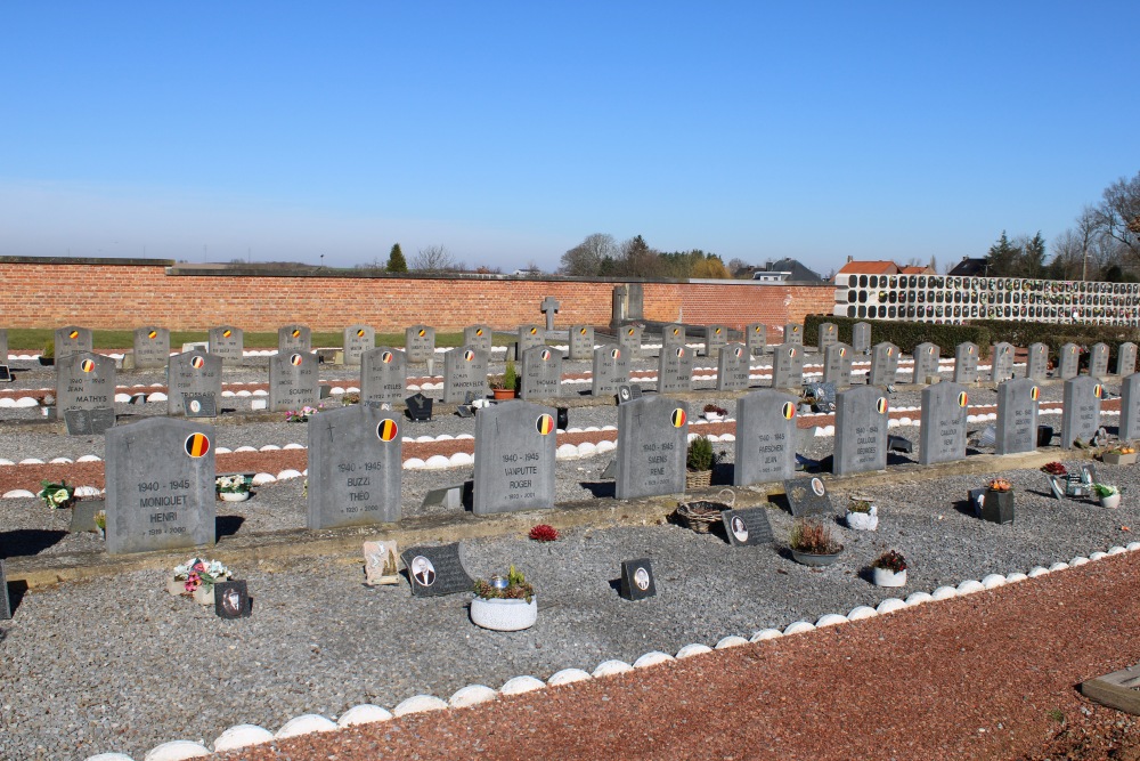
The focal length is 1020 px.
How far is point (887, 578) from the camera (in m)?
8.055
